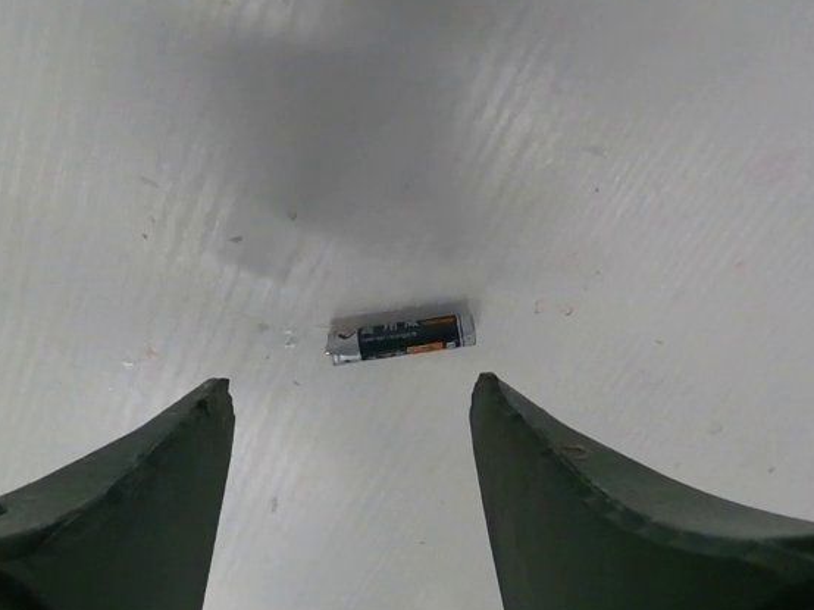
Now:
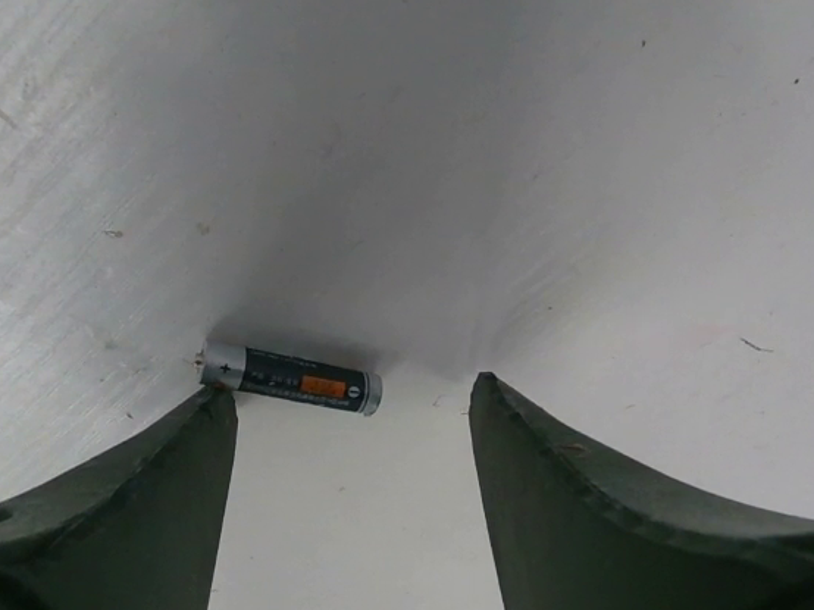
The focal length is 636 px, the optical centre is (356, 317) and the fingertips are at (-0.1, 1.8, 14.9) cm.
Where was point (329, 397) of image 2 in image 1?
[433, 349]
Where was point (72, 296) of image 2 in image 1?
[226, 295]
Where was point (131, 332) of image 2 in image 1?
[274, 313]
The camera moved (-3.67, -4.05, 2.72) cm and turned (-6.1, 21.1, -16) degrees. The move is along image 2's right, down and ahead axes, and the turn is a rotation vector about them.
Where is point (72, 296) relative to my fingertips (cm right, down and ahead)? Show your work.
Match in image 1: (226, 295)
Lens distortion: small
With the camera's turn undone = (226, 295) rotated by (6.1, -21.1, 16) degrees = (-28, 140)
Shift in y = 140 − 296 = -156 px
Pixels from centre = 140 − 317 = -177 px
Depth = (focal length × move down − pixels from centre × move ahead) ÷ shift = (636 × (-4.05) − (-177) × 2.72) ÷ (-156) = (-2575.8 − (-481.44)) ÷ (-156) = -2094.36 ÷ (-156) = 13.4 cm
Right of the camera = (x − centre x) × depth ÷ focal length = (72 − 356) × 13.4 ÷ 636 = -6.0 cm
Down from the camera = (y − centre y) × depth ÷ focal length = (296 − 317) × 13.4 ÷ 636 = -0.4 cm
From the fingertips = (right, down, depth) − fingertips = (-6.0, -0.4, 13.4) − (-0.1, 1.8, 14.9) = (-5.9, -2.2, -1.5) cm
Between the fingers? no
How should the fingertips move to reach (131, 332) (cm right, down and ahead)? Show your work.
Match in image 1: (274, 313)
Lens distortion: small
With the camera's turn undone = (274, 313) rotated by (6.1, -21.1, 16) degrees = (28, 179)
Shift in y = 179 − 332 = -153 px
Pixels from centre = 179 − 317 = -138 px
Depth = (focal length × move down − pixels from centre × move ahead) ÷ shift = (636 × (-4.05) − (-138) × 2.72) ÷ (-153) = (-2575.8 − (-375.36)) ÷ (-153) = -2200.44 ÷ (-153) = 14.4 cm
Right of the camera = (x − centre x) × depth ÷ focal length = (131 − 356) × 14.4 ÷ 636 = -5.1 cm
Down from the camera = (y − centre y) × depth ÷ focal length = (332 − 317) × 14.4 ÷ 636 = 0.3 cm
From the fingertips = (right, down, depth) − fingertips = (-5.1, 0.3, 14.4) − (-0.1, 1.8, 14.9) = (-5.0, -1.5, -0.5) cm
Between the fingers? maybe
